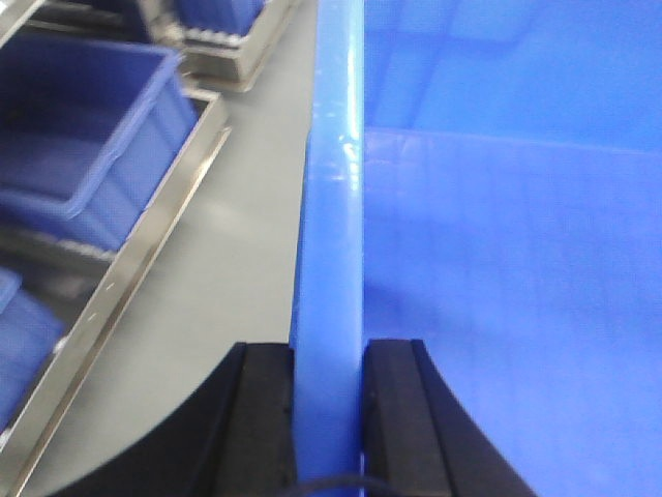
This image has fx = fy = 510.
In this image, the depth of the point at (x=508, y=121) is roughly 31.8 centimetres.
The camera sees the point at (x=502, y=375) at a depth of 27.1 centimetres.
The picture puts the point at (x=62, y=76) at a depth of 127.0 centimetres.
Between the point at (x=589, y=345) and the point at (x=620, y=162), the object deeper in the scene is the point at (x=620, y=162).
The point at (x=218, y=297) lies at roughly 102.3 centimetres from the camera.
